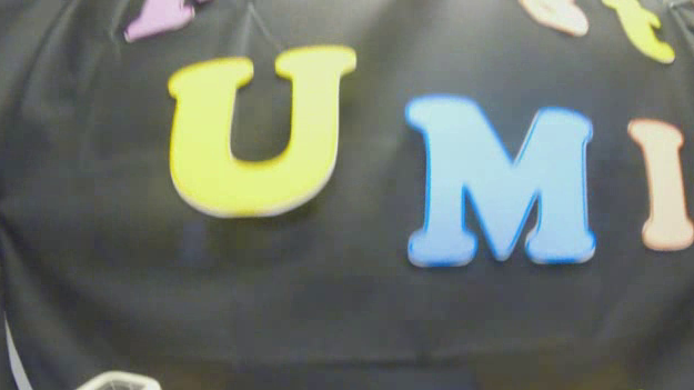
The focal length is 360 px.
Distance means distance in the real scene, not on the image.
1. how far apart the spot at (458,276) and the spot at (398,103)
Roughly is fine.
0.35 m.
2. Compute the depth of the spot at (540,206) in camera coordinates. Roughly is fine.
0.59 m.
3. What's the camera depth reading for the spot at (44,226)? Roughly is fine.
0.58 m.
